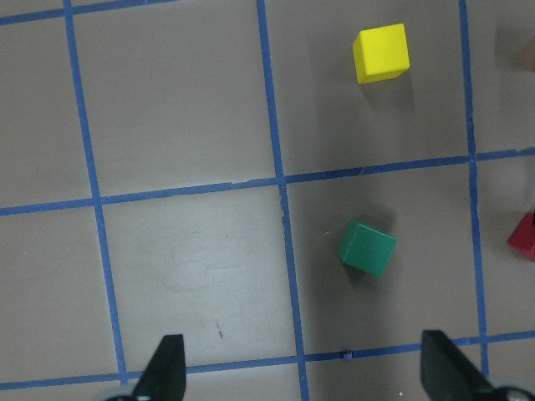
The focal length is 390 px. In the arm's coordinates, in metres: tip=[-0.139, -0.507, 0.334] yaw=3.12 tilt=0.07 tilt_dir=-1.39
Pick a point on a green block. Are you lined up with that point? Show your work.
Green block: at (366, 248)
Spot straight below the gripper: (285, 233)
Gap right in the image ~ 0.094 m
Gap up in the image ~ -0.013 m
Image right, in the arm's axes = (cos(yaw), sin(yaw)) = (cos(3.12), sin(3.12)) = (-1.000, 0.022)
Image up, in the arm's axes = (-sin(yaw), cos(yaw)) = (-0.022, -1.000)
Move = gap right * image right + gap up * image up = 0.094 * (-1.000, 0.022) + (-0.013) * (-0.022, -1.000) = (-0.094, 0.015) m
New position = tip + move = (-0.139, -0.507) + (-0.094, 0.015) = (-0.233, -0.492) m
Distance to move = sqrt((-0.094)**2 + 0.015**2) = 0.095 m
Lined up (within 0.02 m)? 0.095 >= 0.02, so no
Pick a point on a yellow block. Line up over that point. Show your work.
Yellow block: at (379, 48)
Spot straight below the gripper: (285, 233)
Gap right in the image ~ 0.109 m
Gap up in the image ~ 0.215 m
Image right, in the arm's axes = (cos(yaw), sin(yaw)) = (cos(3.12), sin(3.12)) = (-1.000, 0.022)
Image up, in the arm's axes = (-sin(yaw), cos(yaw)) = (-0.022, -1.000)
Move = gap right * image right + gap up * image up = 0.109 * (-1.000, 0.022) + 0.215 * (-0.022, -1.000) = (-0.114, -0.213) m
New position = tip + move = (-0.139, -0.507) + (-0.114, -0.213) = (-0.253, -0.720) m
Distance to move = sqrt((-0.114)**2 + (-0.213)**2) = 0.242 m
Lined up before the move (within 0.02 m)? 0.242 >= 0.02, so no
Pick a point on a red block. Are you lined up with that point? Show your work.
Red block: at (519, 244)
Spot straight below the gripper: (285, 233)
Gap right in the image ~ 0.289 m
Gap up in the image ~ -0.016 m
Image right, in the arm's axes = (cos(yaw), sin(yaw)) = (cos(3.12), sin(3.12)) = (-1.000, 0.022)
Image up, in the arm's axes = (-sin(yaw), cos(yaw)) = (-0.022, -1.000)
Move = gap right * image right + gap up * image up = 0.289 * (-1.000, 0.022) + (-0.016) * (-0.022, -1.000) = (-0.289, 0.022) m
New position = tip + move = (-0.139, -0.507) + (-0.289, 0.022) = (-0.428, -0.485) m
Distance to move = sqrt((-0.289)**2 + 0.022**2) = 0.290 m
Lined up (within 0.02 m)? 0.290 >= 0.02, so no
